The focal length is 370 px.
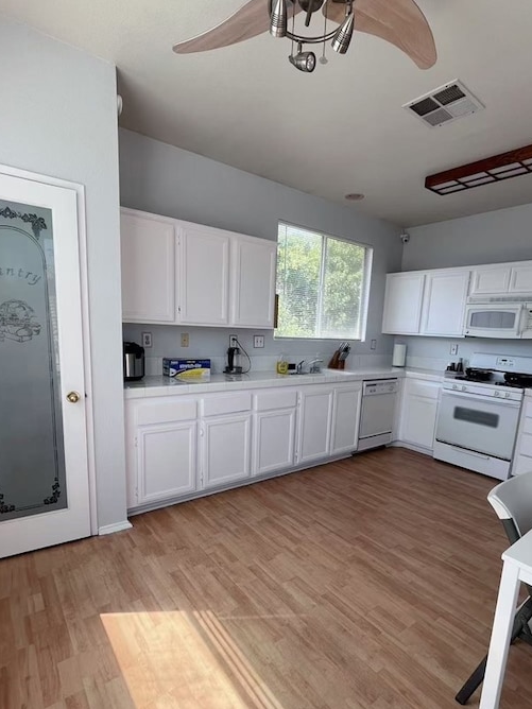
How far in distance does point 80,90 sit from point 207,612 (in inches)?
112

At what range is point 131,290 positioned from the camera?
9.28 ft

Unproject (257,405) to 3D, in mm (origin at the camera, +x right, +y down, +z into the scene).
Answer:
(-67, 463, 3156)

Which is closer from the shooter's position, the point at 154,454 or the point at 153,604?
the point at 153,604

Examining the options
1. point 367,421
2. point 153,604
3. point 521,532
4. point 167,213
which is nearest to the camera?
point 521,532

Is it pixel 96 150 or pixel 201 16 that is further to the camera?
pixel 96 150

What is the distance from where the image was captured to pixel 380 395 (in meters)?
4.19

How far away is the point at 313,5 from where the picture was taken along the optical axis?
133 cm

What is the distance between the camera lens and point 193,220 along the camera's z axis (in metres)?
3.42

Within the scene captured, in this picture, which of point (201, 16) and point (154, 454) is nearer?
point (201, 16)

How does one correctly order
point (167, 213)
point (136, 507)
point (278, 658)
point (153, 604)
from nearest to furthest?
point (278, 658), point (153, 604), point (136, 507), point (167, 213)

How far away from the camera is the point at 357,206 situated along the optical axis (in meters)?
4.44

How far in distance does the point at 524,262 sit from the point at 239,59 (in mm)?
3179

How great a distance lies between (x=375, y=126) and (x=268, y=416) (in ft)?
7.57

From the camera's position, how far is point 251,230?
377 cm

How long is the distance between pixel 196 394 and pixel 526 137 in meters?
2.99

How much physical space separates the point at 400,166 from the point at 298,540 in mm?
3127

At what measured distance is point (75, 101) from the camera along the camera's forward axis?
7.34ft

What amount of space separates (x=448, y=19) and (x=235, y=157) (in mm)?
1922

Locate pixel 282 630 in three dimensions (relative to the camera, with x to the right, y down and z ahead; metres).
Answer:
(0.08, 1.32, 1.62)

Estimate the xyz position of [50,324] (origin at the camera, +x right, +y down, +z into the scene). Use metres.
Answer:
(-1.21, -0.15, 2.18)

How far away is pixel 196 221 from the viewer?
3.43m

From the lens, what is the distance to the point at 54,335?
2195mm
